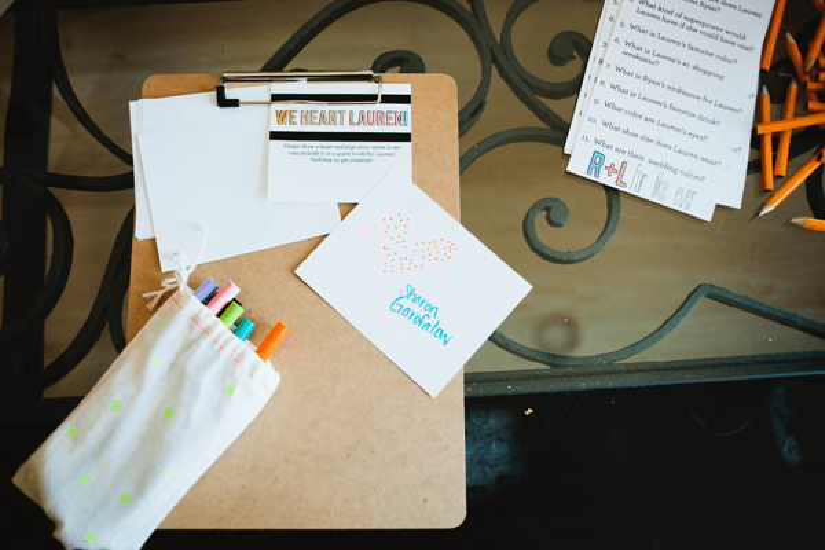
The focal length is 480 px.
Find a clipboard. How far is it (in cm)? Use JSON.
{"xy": [329, 380], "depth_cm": 33.1}
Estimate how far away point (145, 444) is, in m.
0.296
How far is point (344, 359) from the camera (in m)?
0.333
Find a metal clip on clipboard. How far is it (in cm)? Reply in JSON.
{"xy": [293, 79], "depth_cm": 35.4}
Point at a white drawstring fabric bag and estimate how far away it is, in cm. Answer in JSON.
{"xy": [147, 428], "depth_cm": 29.8}
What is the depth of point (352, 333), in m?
0.336
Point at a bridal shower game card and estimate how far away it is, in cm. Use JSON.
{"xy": [414, 281], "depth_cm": 33.9}
